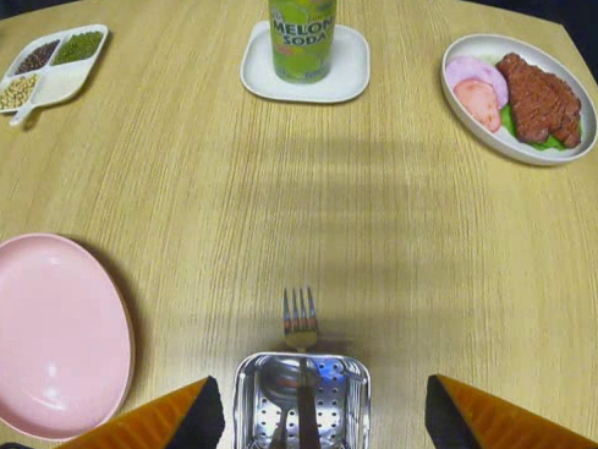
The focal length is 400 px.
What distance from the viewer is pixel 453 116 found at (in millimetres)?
372

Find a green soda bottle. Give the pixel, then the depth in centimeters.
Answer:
(302, 9), 28.4 centimeters

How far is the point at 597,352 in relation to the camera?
0.893ft

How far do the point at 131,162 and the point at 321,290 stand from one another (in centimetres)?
22.6

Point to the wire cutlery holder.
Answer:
[268, 405]

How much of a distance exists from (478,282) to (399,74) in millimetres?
261

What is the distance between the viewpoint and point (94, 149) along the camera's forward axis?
36.7cm

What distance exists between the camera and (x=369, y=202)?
0.338m

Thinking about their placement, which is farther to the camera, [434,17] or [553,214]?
[434,17]

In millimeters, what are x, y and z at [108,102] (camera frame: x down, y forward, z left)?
(-155, 391, 214)

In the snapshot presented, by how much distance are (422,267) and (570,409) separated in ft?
0.680

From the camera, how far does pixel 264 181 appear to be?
0.348 m

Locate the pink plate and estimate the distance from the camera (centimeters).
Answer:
[43,337], 29.0 centimeters

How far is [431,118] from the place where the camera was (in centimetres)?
37.1

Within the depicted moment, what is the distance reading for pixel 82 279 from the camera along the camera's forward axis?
1.000 ft

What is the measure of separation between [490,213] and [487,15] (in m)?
0.359

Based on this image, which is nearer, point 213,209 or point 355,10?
point 213,209

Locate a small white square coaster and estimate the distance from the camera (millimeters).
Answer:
(341, 81), 386 millimeters

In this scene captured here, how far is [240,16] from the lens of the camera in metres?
0.440

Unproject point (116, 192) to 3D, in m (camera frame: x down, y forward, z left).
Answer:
(-0.034, 0.348, 0.171)

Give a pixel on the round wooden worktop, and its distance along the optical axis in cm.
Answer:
(415,247), 32.0 cm

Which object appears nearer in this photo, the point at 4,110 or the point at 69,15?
the point at 4,110
